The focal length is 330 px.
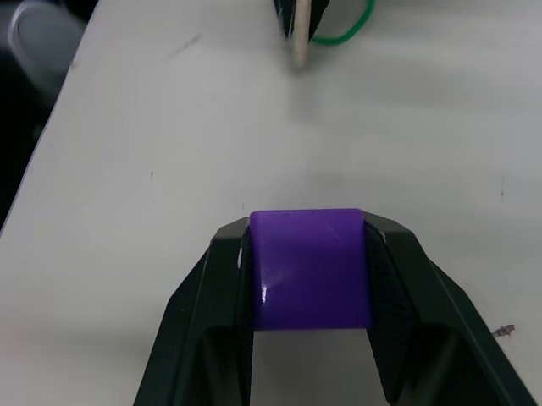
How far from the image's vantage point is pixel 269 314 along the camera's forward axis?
0.076 meters

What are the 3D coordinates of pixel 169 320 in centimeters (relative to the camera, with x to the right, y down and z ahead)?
(-1.9, 2.2, 6.1)

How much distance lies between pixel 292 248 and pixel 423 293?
30 millimetres

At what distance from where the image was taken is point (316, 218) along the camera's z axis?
0.265ft

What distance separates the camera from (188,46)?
0.136 metres

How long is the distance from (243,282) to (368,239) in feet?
0.105

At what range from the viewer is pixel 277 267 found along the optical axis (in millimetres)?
78

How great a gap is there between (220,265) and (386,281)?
3.4 cm

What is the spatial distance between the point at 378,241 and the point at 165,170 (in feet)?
0.255

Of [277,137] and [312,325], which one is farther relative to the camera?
[277,137]

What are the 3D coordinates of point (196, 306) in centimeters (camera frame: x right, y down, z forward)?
(-1.4, 2.0, 6.1)

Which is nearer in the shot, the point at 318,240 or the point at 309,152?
the point at 318,240

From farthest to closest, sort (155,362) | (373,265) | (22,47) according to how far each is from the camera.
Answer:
(22,47) > (373,265) > (155,362)

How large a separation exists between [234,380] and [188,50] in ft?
0.407

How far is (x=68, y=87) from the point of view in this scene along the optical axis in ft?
0.427

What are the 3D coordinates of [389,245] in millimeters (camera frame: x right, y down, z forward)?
(25, 10, 70)

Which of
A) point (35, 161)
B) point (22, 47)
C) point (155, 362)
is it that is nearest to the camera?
point (155, 362)

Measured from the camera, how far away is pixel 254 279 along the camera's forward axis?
7.8 centimetres

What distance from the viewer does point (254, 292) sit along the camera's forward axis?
0.077 metres

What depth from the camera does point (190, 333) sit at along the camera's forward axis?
5.8 cm

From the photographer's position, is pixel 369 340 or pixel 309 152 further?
pixel 309 152

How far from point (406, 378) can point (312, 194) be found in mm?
64

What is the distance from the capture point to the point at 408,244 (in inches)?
2.80
